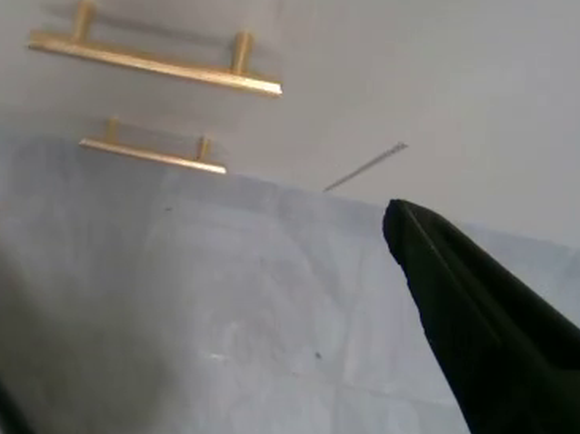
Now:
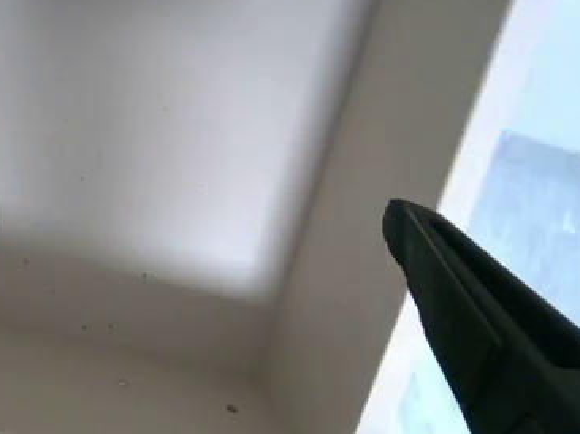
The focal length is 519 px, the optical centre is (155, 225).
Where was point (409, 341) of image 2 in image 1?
out of view
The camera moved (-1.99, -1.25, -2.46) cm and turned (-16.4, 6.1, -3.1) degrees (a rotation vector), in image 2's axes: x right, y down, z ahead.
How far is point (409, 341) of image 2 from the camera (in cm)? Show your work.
Match in image 1: out of view, so can't triangulate
Estimated depth ≈ 25.0 cm
